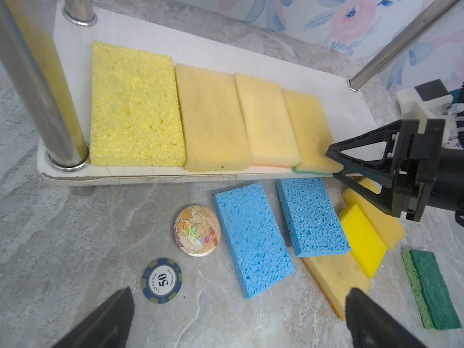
For the orange-yellow sponge located at <137, 126> to get to the green sponge located at <412, 272>, it must be dragged across the image to the right.
Judged by distance to the camera, the blue poker chip versus the green sponge located at <412, 272> is closer.
Horizontal direction the blue poker chip must be moved in the image to align with the gripper: right.
toward the green sponge located at <412, 272>, the camera-relative depth direction for the orange-yellow sponge located at <137, 126>: farther
The vertical direction in the picture that takes the orange-yellow sponge located at <137, 126> to the green sponge located at <412, 272> is down.
The answer for where the blue poker chip is vertically in the image relative to the orange-yellow sponge located at <137, 126> is down.
